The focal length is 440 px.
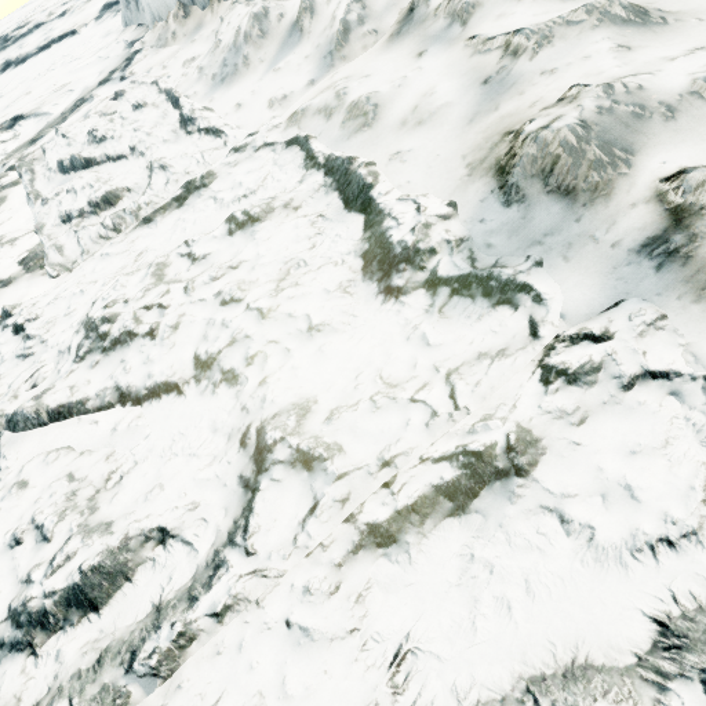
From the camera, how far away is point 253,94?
863cm

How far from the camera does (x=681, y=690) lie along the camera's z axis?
243 centimetres

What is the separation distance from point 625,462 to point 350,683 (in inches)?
95.9

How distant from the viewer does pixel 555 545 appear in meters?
3.09

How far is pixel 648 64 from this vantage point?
4667 millimetres

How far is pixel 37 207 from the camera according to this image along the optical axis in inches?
358

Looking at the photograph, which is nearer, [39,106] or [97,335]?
[97,335]

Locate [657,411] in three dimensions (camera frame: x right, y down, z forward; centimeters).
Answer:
(222, 43, 335)

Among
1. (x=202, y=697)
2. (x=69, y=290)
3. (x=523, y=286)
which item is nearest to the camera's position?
(x=202, y=697)

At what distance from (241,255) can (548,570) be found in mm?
4799

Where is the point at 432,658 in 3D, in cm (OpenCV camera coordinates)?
(52, 203, 293)

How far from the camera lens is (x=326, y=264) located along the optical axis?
5375 mm

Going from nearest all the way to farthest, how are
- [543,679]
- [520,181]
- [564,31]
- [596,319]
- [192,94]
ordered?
[543,679] → [596,319] → [520,181] → [564,31] → [192,94]

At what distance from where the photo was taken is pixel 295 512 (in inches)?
144

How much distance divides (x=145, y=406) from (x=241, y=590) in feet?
8.33

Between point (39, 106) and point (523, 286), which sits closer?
point (523, 286)

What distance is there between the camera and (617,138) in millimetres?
4191

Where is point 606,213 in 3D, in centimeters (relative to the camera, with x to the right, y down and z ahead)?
(228, -126, 415)

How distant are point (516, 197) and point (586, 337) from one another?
1.72m

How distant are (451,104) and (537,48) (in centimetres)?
107

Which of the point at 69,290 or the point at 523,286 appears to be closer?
the point at 523,286

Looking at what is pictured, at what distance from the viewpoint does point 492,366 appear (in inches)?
154

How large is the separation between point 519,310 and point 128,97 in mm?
11838
